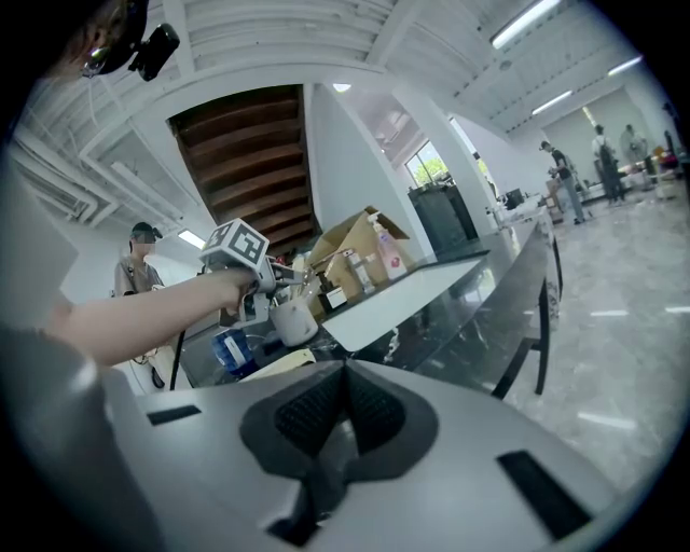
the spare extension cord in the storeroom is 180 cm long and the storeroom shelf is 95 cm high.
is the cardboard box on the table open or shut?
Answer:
open
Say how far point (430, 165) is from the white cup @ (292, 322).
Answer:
around 543.8 centimeters
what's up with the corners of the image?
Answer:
they're black from the fisheye lens
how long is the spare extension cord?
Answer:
the spare extension cord is 180 cm long.
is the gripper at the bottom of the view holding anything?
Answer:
no, nothing
